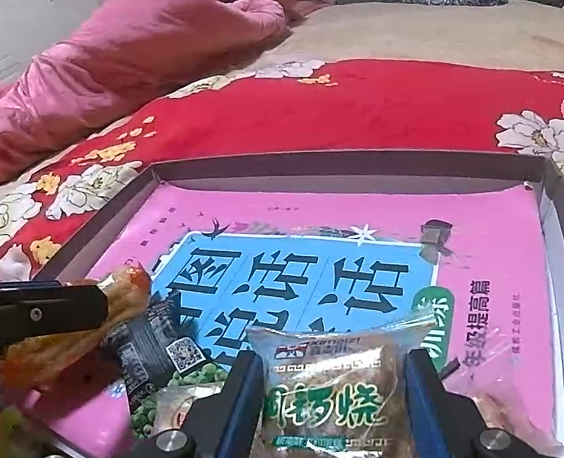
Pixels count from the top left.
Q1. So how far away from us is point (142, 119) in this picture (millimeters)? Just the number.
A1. 551

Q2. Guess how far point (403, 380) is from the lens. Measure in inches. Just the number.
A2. 4.2

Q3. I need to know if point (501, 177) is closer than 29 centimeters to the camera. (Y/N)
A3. Y.

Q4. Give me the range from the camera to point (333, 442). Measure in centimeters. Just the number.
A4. 10.1

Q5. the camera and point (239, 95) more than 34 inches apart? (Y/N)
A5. N.

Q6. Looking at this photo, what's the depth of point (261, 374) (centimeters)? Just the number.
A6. 10.9

